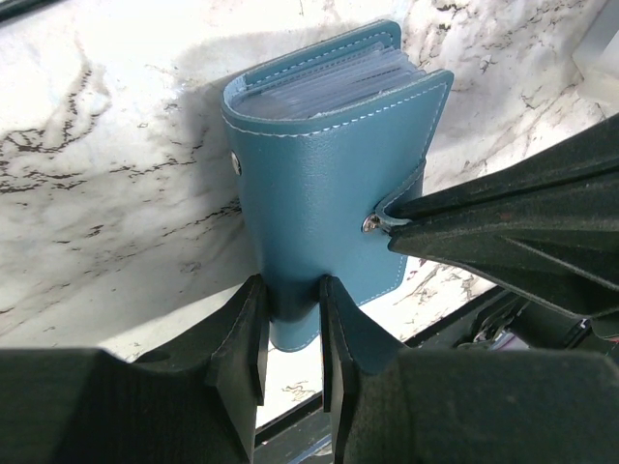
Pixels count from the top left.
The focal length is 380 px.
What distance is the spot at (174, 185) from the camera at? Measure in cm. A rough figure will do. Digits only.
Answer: 11
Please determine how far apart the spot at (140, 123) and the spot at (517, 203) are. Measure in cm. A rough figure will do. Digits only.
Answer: 11
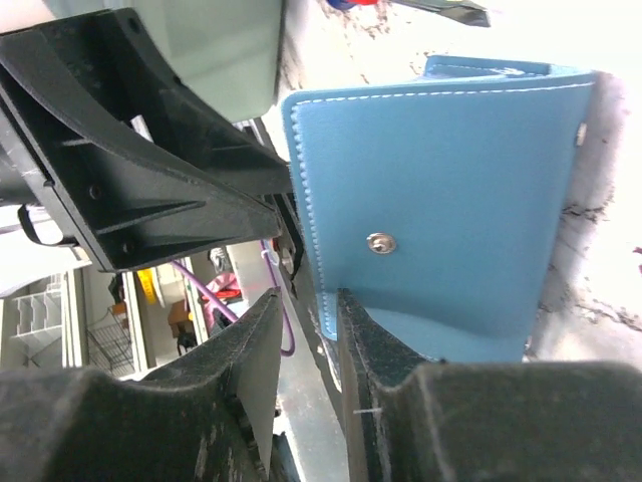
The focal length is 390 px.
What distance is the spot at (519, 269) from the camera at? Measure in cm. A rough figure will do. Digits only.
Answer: 12
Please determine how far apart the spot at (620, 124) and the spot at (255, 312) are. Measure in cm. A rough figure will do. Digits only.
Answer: 11
